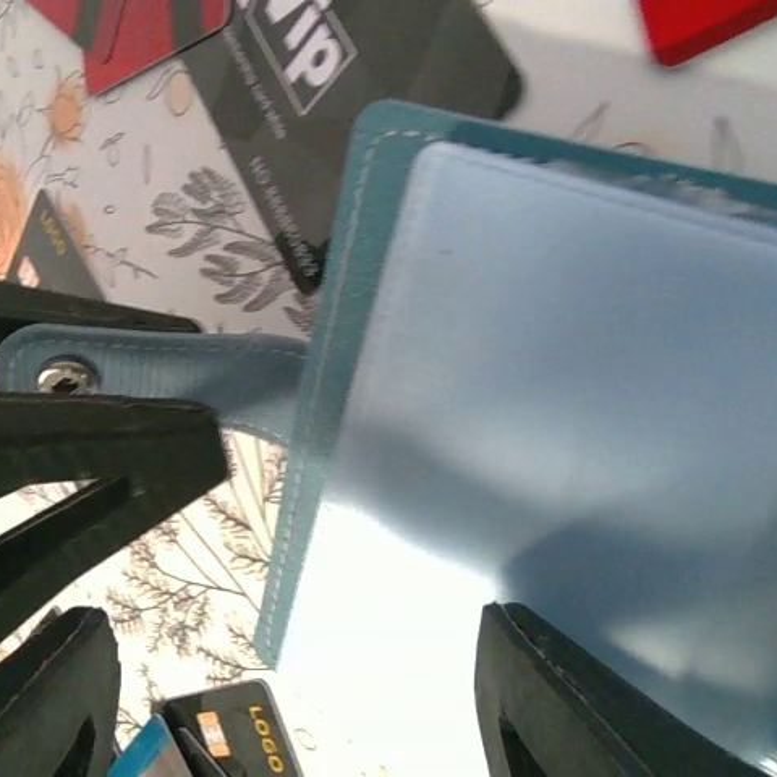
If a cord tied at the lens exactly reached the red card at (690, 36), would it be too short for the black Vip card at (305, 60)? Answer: Yes.
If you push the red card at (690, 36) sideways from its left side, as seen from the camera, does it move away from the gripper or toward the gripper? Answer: Away from the gripper.
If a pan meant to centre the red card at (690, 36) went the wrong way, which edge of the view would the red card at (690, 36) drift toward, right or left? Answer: Right.
